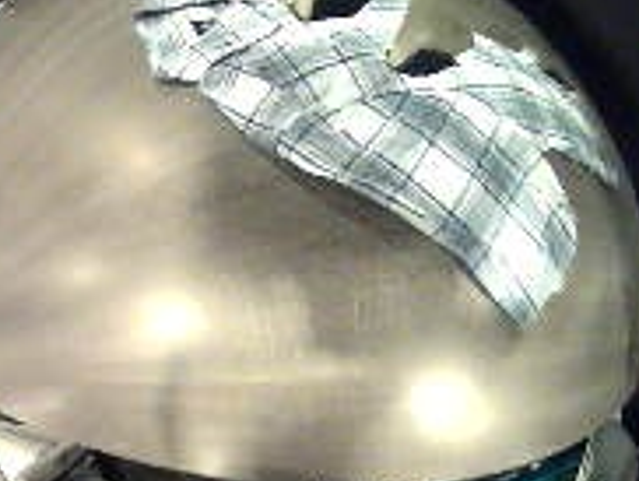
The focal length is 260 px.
The distance from the camera to the spot at column 394, row 272 is 18.6 cm.
The Euclidean distance from the spot at column 222, row 187 to the spot at column 328, row 363 measures 14.7 cm.
Of the spot at column 96, row 461 and the spot at column 229, row 205, the camera is closer to the spot at column 229, row 205.
In camera coordinates, the spot at column 222, row 187 has a depth of 19.3 cm.
From the lens, the spot at column 328, row 363 is about 17.9 cm away.
The spot at column 166, row 352 has a depth from the camera of 17.9 cm.
